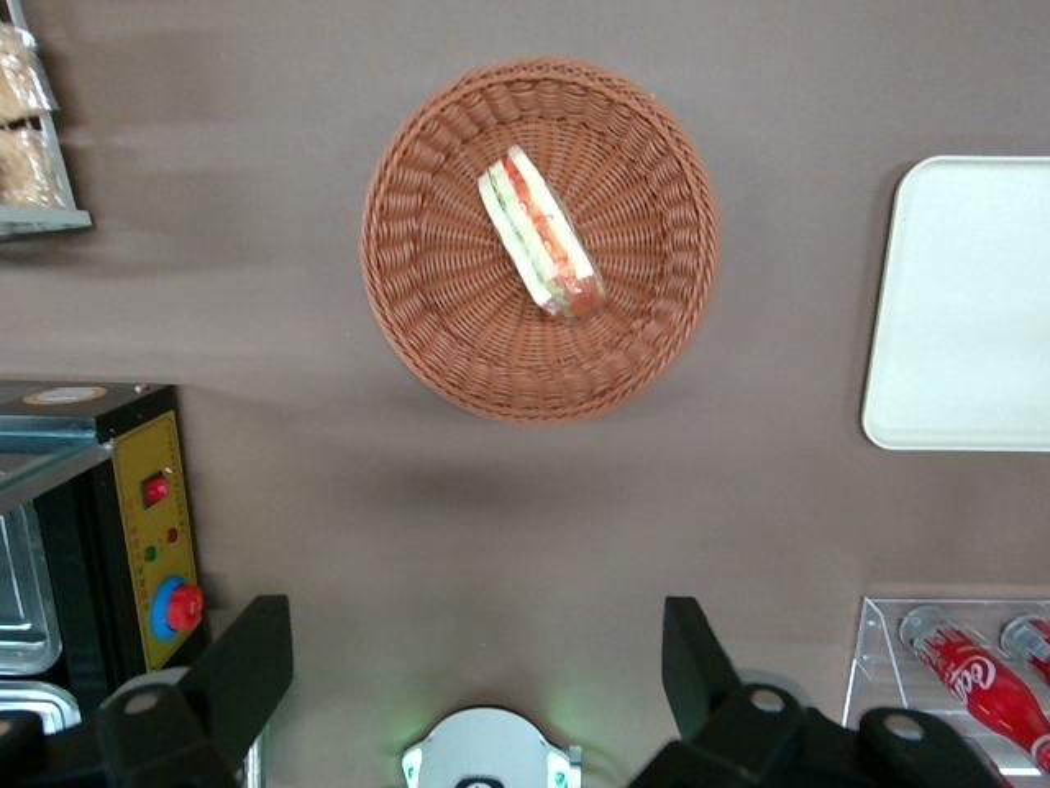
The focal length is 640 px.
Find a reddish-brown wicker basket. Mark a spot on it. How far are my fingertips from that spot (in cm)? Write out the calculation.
Where the fingertips would meet: pixel (482, 606), depth ≈ 16.3 cm
Reddish-brown wicker basket: pixel (456, 312), depth ≈ 58.1 cm
Ahead = object depth - fingertip depth = 58.1 - 16.3 = 41.8 cm
Right of the fingertips ≈ -5.4 cm
Down from the fingertips ≈ -13.4 cm
Total distance = sqrt(ahead^2 + right^2 + down^2) = sqrt(41.8^2 + (-5.4)^2 + (-13.4)^2) = 44.2 cm
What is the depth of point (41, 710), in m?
0.557
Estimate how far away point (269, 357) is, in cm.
60.5
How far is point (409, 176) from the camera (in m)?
0.526
